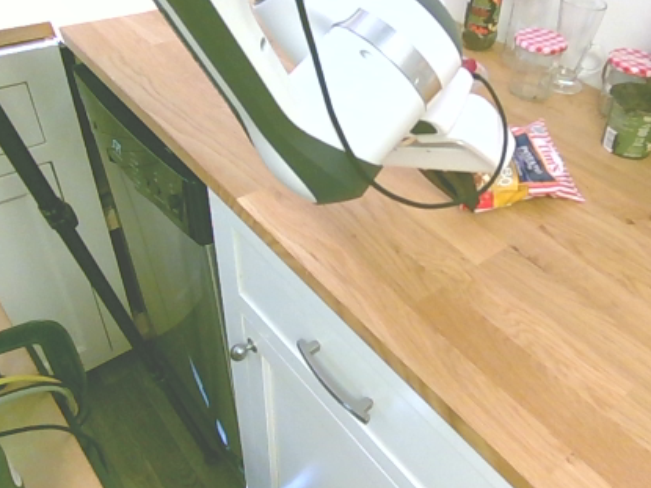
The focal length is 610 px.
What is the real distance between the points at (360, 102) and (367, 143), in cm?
2.9
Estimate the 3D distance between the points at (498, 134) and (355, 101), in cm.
18.9
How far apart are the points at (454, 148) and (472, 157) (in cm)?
2.0
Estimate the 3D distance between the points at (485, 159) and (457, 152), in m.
0.033
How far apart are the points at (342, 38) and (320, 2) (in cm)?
4.1
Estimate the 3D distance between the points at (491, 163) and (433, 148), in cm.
6.3
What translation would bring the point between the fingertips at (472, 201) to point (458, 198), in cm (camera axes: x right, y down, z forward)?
-1.8, -0.4, -2.0
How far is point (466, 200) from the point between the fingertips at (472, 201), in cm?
2.8
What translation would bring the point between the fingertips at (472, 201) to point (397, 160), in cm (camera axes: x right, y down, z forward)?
-8.7, -4.4, -5.5
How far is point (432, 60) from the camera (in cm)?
44.4
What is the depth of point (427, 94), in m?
0.456
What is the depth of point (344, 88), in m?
0.427
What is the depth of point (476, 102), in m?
0.562
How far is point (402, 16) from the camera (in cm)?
43.5
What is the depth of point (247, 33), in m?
0.353
